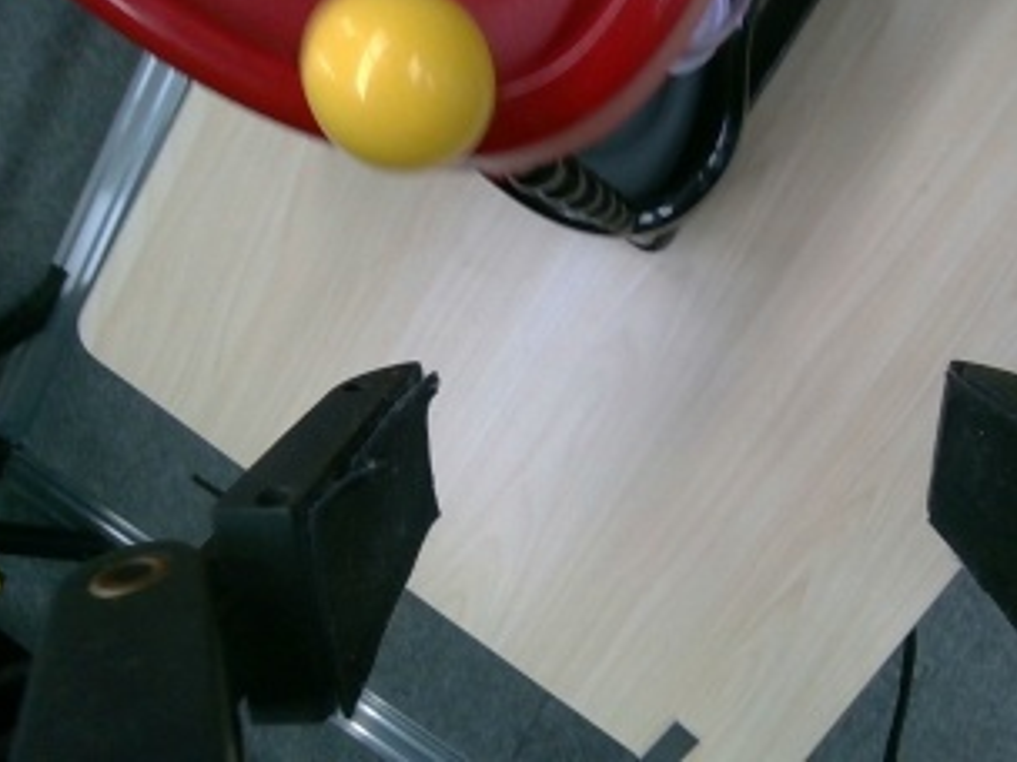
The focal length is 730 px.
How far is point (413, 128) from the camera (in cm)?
11.7
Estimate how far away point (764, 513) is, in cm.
46.1
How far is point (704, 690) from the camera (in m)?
0.481
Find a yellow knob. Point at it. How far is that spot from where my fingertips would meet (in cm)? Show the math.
Where the fingertips would meet: at (671, 409), depth ~ 11.4 cm
Yellow knob: at (399, 71), depth ~ 11.3 cm
Forward = object depth - fingertip depth = 11.3 - 11.4 = -0.1 cm
Right of the fingertips ~ -4.2 cm
Down from the fingertips ~ -5.3 cm
Distance = sqrt(forward**2 + right**2 + down**2) = sqrt((-0.1)**2 + (-4.2)**2 + (-5.3)**2) = 6.8 cm
